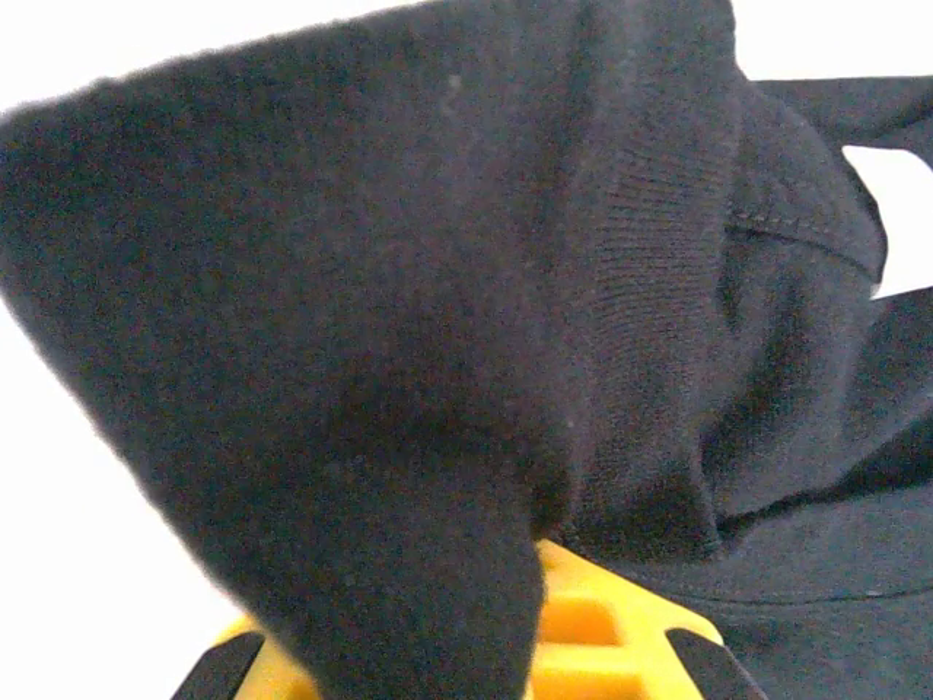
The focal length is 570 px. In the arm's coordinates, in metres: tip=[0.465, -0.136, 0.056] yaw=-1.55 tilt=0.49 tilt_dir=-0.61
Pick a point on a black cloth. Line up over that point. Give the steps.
Black cloth: pixel (423, 288)
Where the gripper would land: (418, 507)
Error right in the picture ≈ -0.013 m
Error up in the picture ≈ 0.044 m
Picture right, in the arm's axes = (cos(yaw), sin(yaw)) = (cos(-1.55), sin(-1.55)) = (0.021, -1.000)
Picture up, in the arm's axes = (-sin(yaw), cos(yaw)) = (1.000, 0.021)
Move = error right · picture right + error up · picture up = -0.013 · (0.021, -1.000) + 0.044 · (1.000, 0.021) = (0.044, 0.014) m
New position = tip + move = (0.465, -0.136) + (0.044, 0.014) = (0.509, -0.122) m
Length of the move = √(0.044² + 0.014²) = 0.046 m
Lined up to begin with (within 0.02 m)? 0.046 ≥ 0.02, so no
